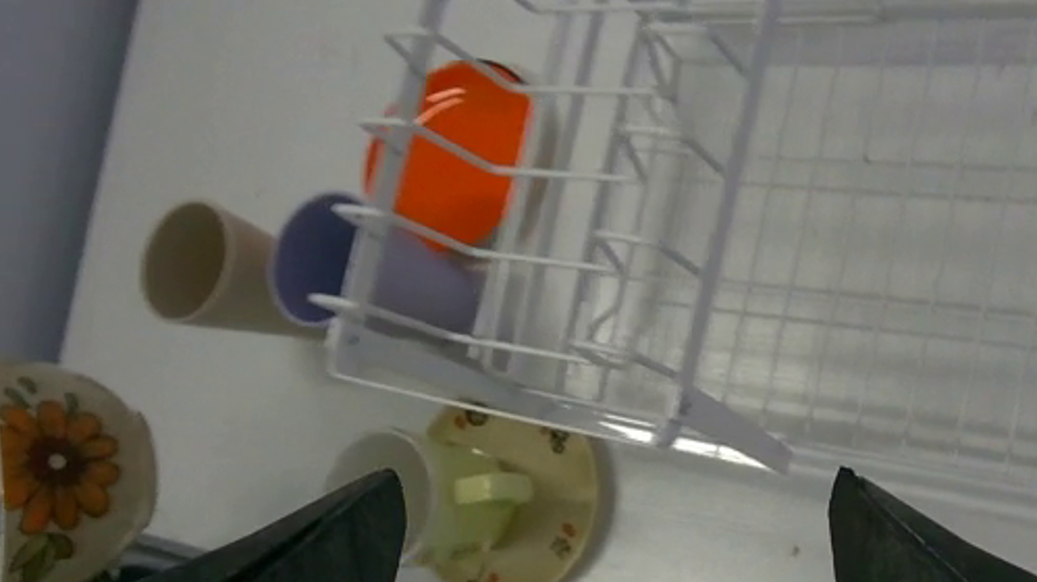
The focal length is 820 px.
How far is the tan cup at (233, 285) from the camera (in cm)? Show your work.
Actual span ≈ 7.4 cm
Edges: (229, 327), (241, 219)
Apparent span = sqrt((241 - 229)^2 + (327 - 219)^2) = 109 px
Depth = focal length * actual span / apparent span = 820 * 7.4 / 109 = 55.7 cm
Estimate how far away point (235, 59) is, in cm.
74.7
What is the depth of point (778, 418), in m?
0.515
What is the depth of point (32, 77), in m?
0.770
